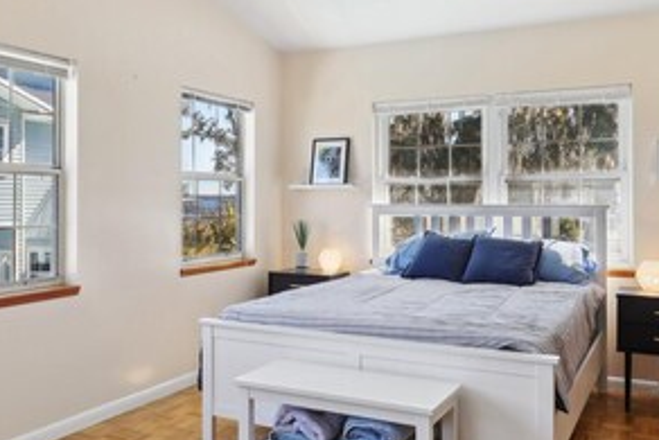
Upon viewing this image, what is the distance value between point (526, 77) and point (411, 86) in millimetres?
828

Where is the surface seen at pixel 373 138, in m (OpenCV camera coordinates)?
(0.33, -0.63, 5.24)

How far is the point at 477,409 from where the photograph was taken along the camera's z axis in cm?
273

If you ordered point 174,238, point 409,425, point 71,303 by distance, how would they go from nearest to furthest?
point 409,425 < point 71,303 < point 174,238

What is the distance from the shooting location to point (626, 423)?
388cm

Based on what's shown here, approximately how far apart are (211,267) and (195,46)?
1.50m

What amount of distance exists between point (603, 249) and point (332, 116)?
2202 millimetres

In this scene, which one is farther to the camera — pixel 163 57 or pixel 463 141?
pixel 463 141

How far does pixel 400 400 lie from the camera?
2509mm

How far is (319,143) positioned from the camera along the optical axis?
5.39m

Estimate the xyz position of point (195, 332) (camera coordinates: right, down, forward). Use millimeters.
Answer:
(-902, 746, 4545)

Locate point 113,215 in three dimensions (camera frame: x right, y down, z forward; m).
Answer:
(-1.24, -0.03, 3.86)

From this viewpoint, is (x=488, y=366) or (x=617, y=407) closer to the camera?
(x=488, y=366)

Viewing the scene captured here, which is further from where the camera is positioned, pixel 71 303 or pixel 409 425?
pixel 71 303

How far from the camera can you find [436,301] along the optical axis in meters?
3.49

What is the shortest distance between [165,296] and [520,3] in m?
2.92

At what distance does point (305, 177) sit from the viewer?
5463 millimetres

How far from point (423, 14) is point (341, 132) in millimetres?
1142

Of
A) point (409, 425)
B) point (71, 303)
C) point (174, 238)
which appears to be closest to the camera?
point (409, 425)

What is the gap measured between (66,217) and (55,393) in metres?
0.92

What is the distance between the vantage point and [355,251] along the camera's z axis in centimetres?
533

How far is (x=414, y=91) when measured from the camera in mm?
5076

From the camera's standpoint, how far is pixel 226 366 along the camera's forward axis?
10.7 feet
